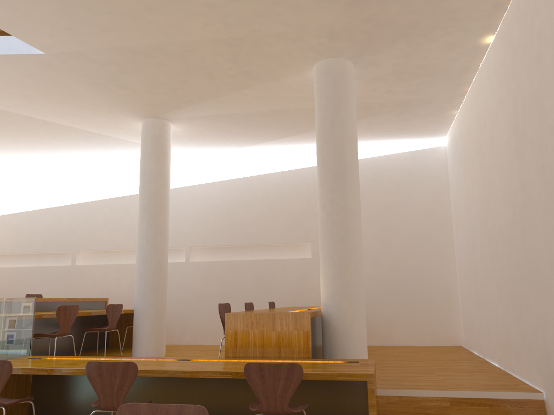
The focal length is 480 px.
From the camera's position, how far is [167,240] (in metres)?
6.61

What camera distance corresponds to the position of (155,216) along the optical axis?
651 cm

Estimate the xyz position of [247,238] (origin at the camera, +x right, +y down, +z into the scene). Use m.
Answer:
(-0.50, 0.52, 8.13)

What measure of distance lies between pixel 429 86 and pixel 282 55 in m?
1.89

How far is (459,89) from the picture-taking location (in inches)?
227

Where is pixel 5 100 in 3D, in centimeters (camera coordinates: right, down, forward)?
(-365, -143, 644)

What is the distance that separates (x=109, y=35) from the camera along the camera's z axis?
4.66 m

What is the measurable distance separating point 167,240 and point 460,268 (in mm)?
4214

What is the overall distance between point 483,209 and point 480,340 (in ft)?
5.54

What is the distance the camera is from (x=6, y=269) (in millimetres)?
8975

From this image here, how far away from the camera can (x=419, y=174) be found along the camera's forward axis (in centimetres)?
774

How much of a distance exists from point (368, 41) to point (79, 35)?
2809mm

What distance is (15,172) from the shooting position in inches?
368

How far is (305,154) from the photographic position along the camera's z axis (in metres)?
8.32

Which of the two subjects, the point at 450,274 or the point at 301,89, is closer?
the point at 301,89

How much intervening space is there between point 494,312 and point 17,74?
599 cm

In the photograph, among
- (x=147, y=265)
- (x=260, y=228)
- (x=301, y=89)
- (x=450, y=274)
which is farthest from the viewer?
(x=260, y=228)

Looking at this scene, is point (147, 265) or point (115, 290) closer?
point (147, 265)

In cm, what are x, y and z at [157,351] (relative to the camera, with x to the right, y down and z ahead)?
(-155, 187, 622)

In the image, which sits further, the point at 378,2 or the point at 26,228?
the point at 26,228

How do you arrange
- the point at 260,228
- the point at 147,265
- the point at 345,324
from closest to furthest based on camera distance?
the point at 345,324 < the point at 147,265 < the point at 260,228

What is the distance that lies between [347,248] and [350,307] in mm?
550

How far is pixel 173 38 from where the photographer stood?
4.69m
